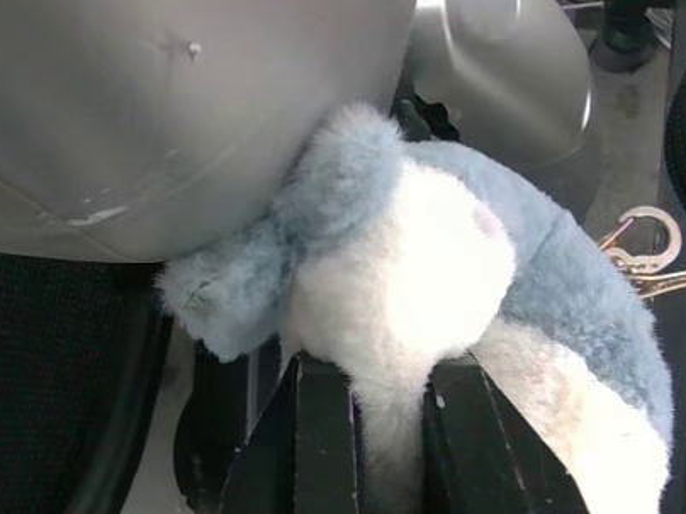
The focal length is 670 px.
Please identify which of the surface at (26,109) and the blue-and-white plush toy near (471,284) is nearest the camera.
the surface at (26,109)
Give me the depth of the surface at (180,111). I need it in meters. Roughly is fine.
0.07 m
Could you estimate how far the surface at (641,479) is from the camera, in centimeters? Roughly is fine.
10 cm
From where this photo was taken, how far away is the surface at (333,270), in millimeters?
83 mm
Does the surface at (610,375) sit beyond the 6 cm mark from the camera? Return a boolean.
true
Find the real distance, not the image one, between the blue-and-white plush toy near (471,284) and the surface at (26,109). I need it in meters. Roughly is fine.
0.06 m
